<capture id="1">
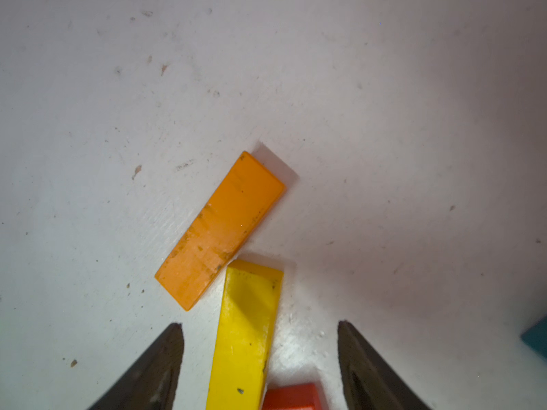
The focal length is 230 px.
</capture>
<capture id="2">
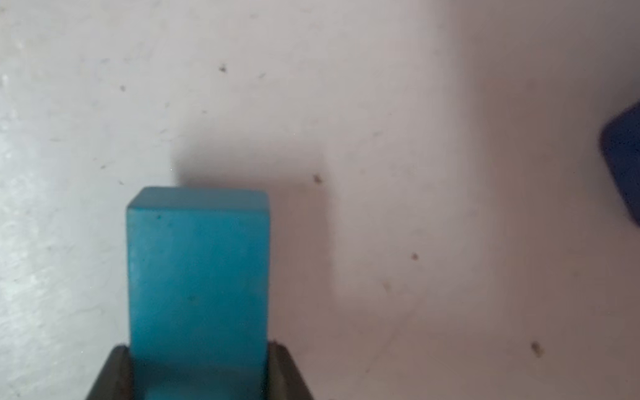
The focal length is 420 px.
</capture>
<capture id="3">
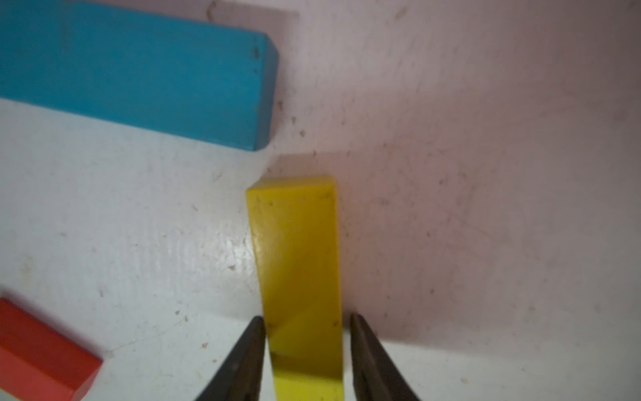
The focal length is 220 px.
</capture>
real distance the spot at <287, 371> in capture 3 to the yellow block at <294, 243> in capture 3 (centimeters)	5
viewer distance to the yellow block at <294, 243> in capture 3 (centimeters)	7
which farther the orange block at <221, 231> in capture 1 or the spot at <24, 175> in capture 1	spot at <24, 175> in capture 1
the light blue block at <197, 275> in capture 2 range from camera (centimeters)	9
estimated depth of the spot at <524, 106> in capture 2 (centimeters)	13
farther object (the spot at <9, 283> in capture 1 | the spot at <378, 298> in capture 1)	spot at <9, 283> in capture 1
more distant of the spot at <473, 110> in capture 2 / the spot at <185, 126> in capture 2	spot at <473, 110> in capture 2
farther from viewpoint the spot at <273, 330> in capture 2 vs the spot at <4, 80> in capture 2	spot at <273, 330> in capture 2
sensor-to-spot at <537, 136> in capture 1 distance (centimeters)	11
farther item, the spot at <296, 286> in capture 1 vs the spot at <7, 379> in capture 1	spot at <7, 379> in capture 1
